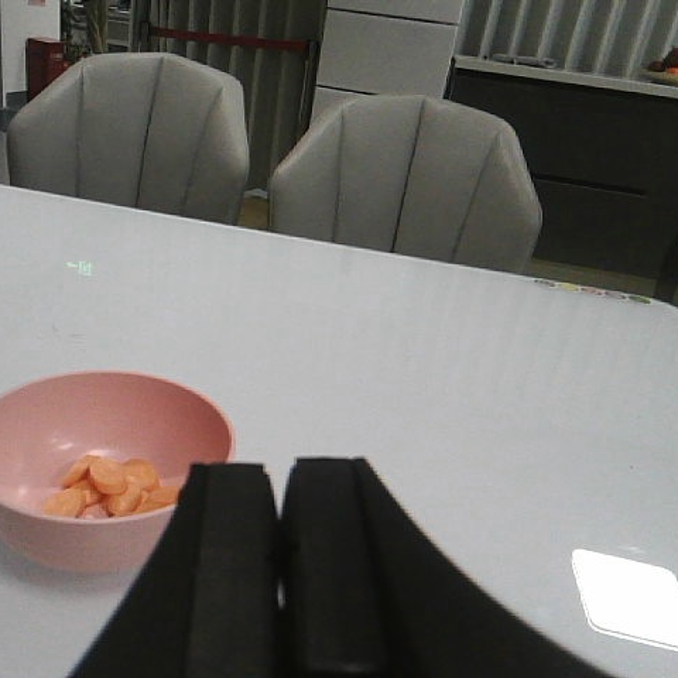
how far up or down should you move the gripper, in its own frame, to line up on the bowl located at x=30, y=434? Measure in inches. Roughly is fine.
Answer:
Go 5 in down.
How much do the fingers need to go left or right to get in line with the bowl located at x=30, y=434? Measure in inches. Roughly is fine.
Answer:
About 5 in to the left, I think.
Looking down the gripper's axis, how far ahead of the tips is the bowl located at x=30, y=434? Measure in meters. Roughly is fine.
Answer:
Approx. 0.24 m.
